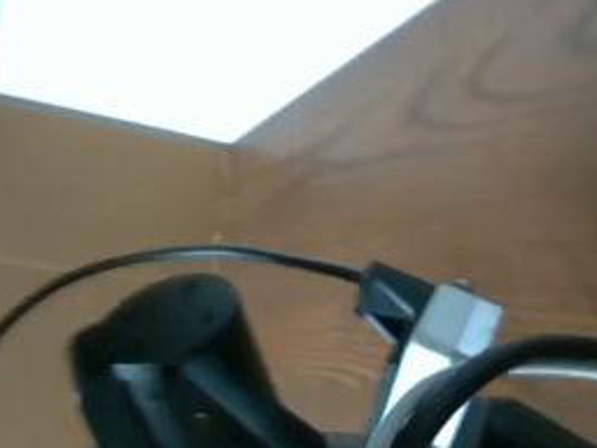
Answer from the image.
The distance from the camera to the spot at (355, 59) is 833 mm.
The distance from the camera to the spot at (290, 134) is 965 mm.
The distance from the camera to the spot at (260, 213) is 1014 mm.
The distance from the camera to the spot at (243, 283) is 1025 mm.
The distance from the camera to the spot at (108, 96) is 1047 mm.
